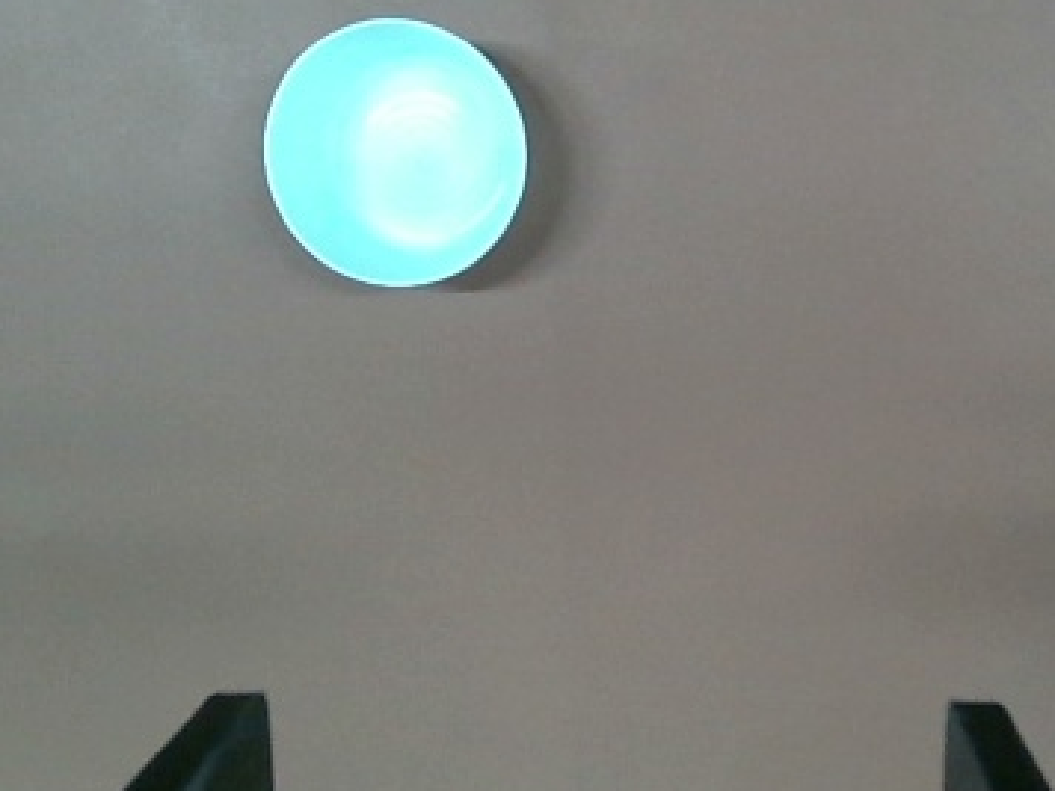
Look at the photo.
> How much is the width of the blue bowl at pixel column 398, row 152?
4.8 inches
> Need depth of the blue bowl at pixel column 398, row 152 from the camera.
21.6 inches
